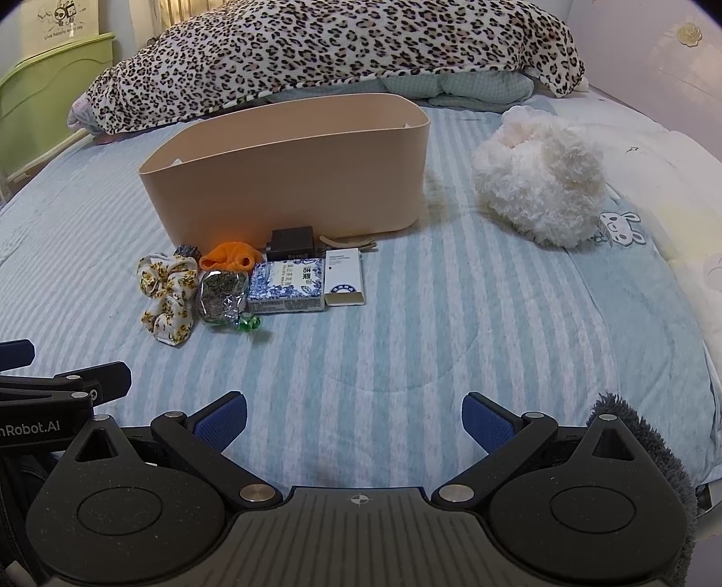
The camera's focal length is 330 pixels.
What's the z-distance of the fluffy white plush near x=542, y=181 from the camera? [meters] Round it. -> Looks like 0.29 meters.
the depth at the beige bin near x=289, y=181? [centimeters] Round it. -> Roughly 27 centimeters from the viewpoint.
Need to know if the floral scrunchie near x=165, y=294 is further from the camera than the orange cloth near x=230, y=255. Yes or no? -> no
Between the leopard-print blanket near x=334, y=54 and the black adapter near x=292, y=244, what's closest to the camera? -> The black adapter is nearer.
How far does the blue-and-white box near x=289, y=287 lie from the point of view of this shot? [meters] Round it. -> Somewhere near 0.27 meters.
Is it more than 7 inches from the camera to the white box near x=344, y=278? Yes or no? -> yes
